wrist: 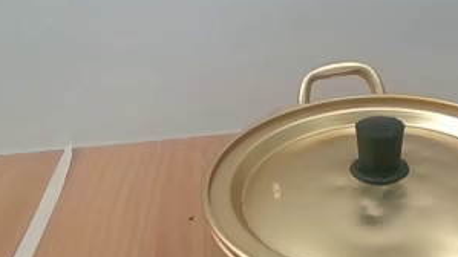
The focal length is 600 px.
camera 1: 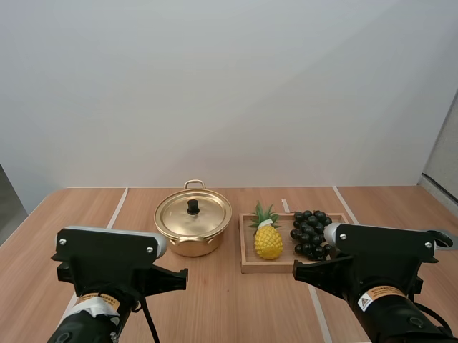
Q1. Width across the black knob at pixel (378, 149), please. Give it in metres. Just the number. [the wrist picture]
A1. 0.021

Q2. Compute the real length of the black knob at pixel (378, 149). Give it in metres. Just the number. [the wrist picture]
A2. 0.032

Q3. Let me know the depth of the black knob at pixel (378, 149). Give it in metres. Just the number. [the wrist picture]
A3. 0.274

